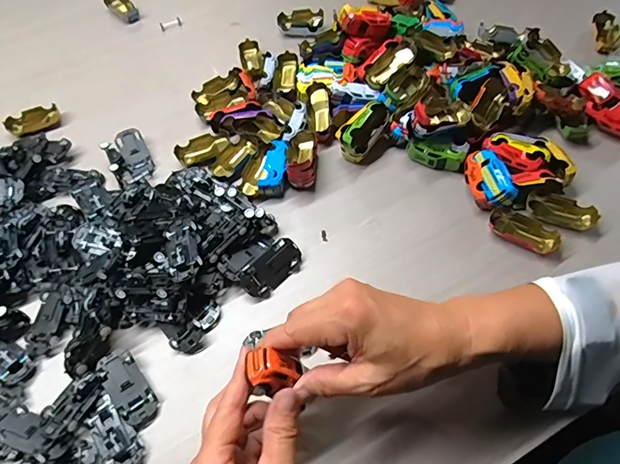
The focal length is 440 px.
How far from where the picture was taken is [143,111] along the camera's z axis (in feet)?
1.868

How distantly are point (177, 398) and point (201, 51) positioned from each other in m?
0.476

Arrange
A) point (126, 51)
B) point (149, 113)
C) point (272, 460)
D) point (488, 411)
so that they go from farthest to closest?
point (126, 51)
point (149, 113)
point (488, 411)
point (272, 460)

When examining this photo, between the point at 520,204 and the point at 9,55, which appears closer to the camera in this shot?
the point at 520,204

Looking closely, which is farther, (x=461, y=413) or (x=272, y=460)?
(x=461, y=413)

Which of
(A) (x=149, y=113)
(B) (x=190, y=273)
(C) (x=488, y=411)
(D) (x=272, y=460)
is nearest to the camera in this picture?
(D) (x=272, y=460)

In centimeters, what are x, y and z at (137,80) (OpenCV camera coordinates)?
(-24.0, -21.1, 60.5)

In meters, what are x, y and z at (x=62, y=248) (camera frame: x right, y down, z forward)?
(-0.245, 0.016, 0.432)

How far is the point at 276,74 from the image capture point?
0.576m

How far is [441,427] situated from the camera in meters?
0.346

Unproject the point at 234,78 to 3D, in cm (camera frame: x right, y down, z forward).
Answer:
(-9.7, -19.9, 56.5)

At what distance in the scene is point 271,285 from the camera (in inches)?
16.42

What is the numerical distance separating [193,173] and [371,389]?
0.308m

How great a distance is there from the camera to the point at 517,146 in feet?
1.496

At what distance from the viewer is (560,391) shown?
1.023ft

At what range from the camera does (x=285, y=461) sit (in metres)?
0.263

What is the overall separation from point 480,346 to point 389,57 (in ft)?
1.237

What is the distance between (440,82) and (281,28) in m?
0.247

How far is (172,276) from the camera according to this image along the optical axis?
15.32 inches

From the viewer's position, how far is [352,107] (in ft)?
1.672

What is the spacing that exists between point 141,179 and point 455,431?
0.401 m

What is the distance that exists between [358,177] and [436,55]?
18.9 centimetres

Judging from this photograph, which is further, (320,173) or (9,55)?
(9,55)
